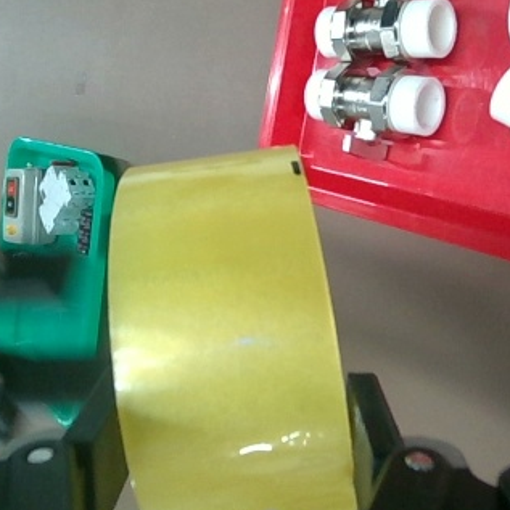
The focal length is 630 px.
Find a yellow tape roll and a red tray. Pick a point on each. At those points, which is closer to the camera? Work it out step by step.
Yellow tape roll: at (222, 322), depth ~ 13.1 cm
Red tray: at (465, 185), depth ~ 43.0 cm
Comparison: 13.1 < 43.0
Closer to the camera: yellow tape roll
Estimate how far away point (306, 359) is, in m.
0.129
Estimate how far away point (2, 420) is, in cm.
23.1
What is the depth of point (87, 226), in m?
0.722
